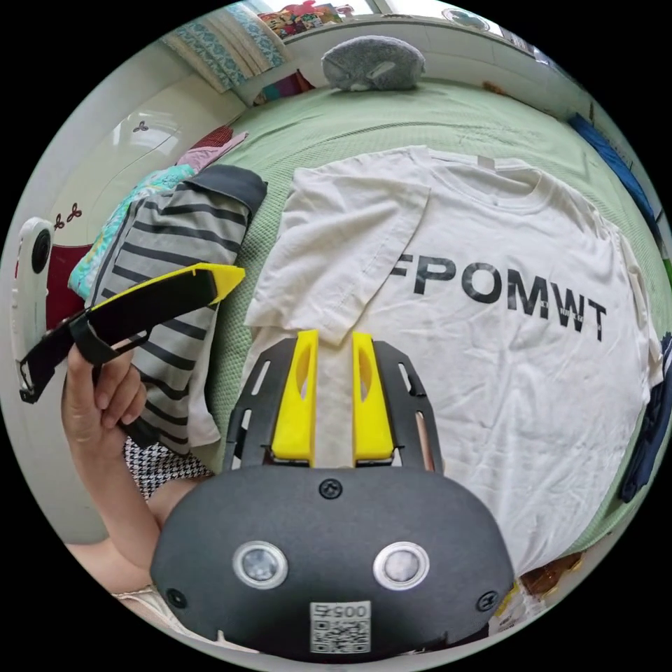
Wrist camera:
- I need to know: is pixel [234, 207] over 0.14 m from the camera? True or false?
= True
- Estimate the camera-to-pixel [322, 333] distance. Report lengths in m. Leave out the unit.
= 0.231
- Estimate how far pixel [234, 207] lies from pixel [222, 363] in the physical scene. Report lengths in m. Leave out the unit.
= 0.236
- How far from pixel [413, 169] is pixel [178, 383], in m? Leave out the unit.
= 0.458
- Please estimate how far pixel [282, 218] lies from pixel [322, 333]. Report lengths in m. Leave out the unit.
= 0.195
